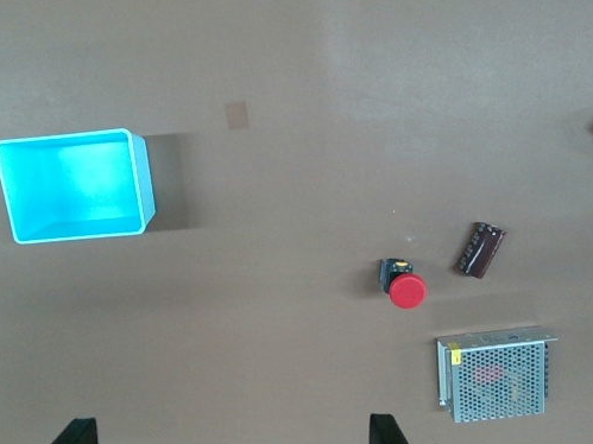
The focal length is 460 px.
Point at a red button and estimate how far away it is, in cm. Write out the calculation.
Pixel: (408, 290)
Edges: (389, 290), (426, 290)
Span in the image = 426 − 389 = 37 px
Physical span ≈ 3.9 cm
Depth = focal length × physical span ÷ span in the image = 460 × 3.9 ÷ 37 = 48.5 cm
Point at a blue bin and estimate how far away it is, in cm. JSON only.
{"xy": [75, 185], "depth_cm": 54.6}
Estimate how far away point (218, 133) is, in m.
0.526
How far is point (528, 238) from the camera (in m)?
0.543
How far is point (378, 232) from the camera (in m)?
0.548
